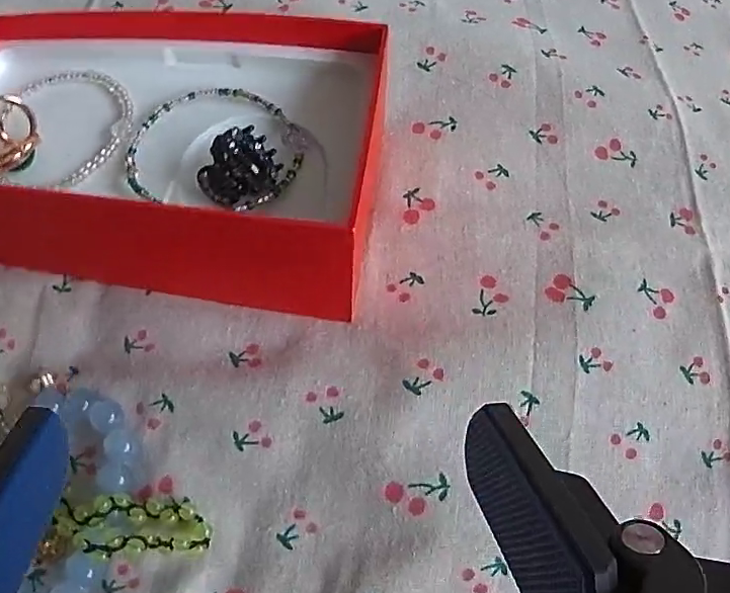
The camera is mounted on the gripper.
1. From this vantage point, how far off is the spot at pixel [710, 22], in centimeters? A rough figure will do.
29 cm
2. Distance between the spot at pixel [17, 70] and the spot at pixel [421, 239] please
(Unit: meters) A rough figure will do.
0.18 m
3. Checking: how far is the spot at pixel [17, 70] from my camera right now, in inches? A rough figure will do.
9 in
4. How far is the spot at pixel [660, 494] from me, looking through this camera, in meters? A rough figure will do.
0.18 m
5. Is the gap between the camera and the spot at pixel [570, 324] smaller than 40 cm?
yes
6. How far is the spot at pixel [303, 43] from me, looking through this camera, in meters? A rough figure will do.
0.22 m
